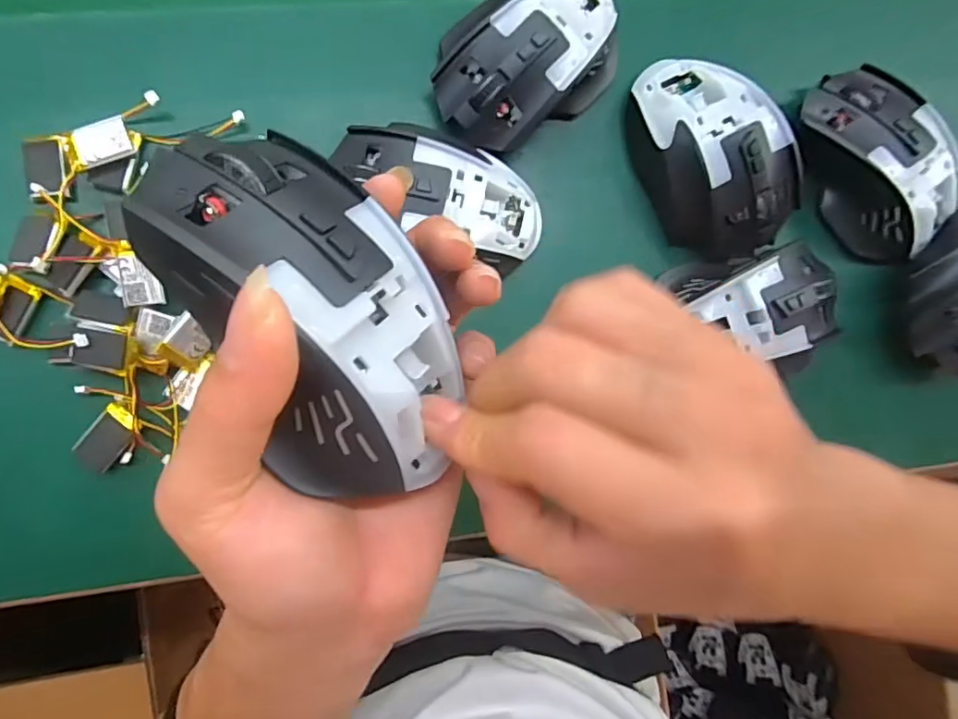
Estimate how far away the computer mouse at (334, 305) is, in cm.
14.9
